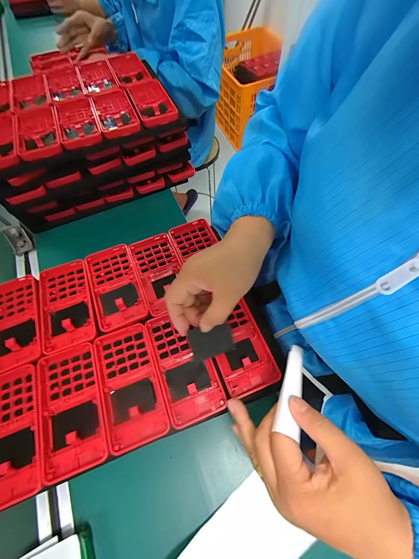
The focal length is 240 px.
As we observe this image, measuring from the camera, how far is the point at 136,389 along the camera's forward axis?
0.880ft

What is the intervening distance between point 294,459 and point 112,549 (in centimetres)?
27.2

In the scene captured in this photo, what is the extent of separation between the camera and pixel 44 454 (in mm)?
234

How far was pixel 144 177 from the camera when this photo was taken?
49.6cm

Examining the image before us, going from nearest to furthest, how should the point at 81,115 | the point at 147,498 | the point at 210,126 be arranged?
the point at 147,498 < the point at 81,115 < the point at 210,126

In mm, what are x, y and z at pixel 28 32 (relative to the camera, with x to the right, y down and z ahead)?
(-873, -1186, 1141)

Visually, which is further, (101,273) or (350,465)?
(101,273)

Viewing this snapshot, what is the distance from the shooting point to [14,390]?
0.885 feet

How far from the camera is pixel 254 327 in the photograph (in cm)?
28.8

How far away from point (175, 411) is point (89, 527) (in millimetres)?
194

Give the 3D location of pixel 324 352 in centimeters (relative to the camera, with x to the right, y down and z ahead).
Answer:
(9.4, 5.9, 19.2)

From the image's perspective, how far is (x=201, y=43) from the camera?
581 mm

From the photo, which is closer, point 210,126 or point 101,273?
point 101,273

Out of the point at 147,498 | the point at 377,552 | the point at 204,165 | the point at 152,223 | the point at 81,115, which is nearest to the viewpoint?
the point at 377,552

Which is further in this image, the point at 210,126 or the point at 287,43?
the point at 287,43

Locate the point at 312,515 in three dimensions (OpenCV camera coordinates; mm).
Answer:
(69, 158, 159)

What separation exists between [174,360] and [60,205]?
0.415 metres

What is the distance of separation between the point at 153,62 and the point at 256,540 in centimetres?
102.0

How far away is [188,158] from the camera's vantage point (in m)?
0.498

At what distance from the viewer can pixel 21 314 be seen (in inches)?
12.23

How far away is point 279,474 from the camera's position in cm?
17.6

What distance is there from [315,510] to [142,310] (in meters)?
0.240

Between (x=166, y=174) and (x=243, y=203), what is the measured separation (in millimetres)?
345
